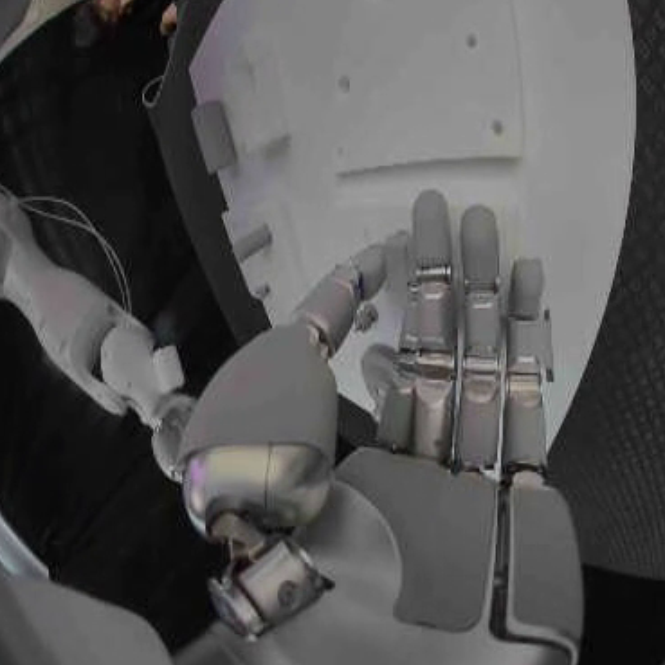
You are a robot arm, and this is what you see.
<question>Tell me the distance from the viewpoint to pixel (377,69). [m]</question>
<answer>0.092 m</answer>
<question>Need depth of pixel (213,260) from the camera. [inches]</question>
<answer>19.4 in</answer>
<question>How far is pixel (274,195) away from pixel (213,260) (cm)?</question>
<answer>34.8 cm</answer>
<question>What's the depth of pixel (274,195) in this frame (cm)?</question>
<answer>21.3 cm</answer>
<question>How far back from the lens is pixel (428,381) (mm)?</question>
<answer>91 mm</answer>
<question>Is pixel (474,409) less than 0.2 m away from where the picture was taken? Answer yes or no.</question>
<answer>yes</answer>
